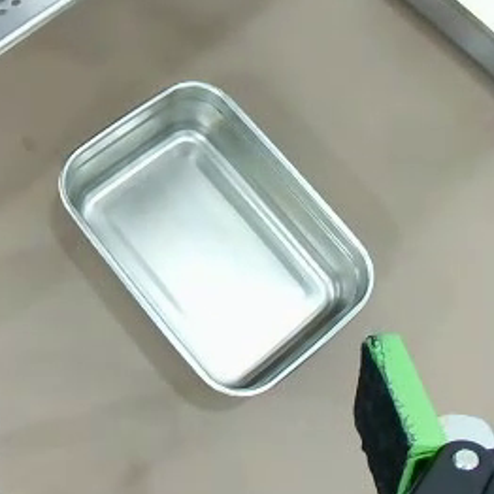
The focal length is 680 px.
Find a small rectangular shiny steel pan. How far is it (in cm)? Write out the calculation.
Location: (232, 253)
Endpoints: (137, 300), (292, 167)
Size in pixels = √((292 - 137)² + (300 - 167)²) = 204 px
Real size ≈ 13.0 cm
Distance = focal length · real size / size in pixels = 680 · 13.0 / 204 = 43.3 cm
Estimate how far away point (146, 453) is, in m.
0.401
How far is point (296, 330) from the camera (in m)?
0.432
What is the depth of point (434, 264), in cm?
45.5
